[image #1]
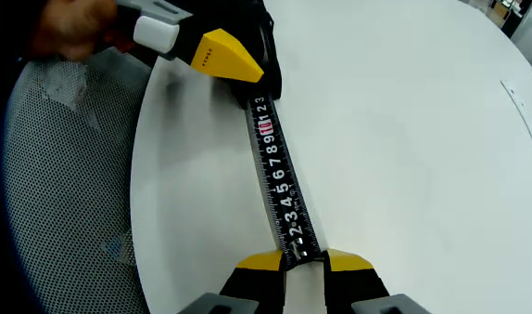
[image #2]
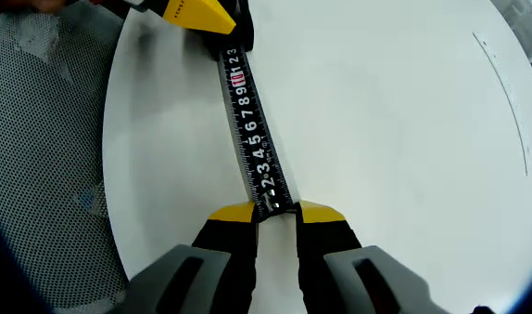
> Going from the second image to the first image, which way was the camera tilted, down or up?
up
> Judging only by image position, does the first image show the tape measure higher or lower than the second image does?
lower
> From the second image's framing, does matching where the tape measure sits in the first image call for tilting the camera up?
yes
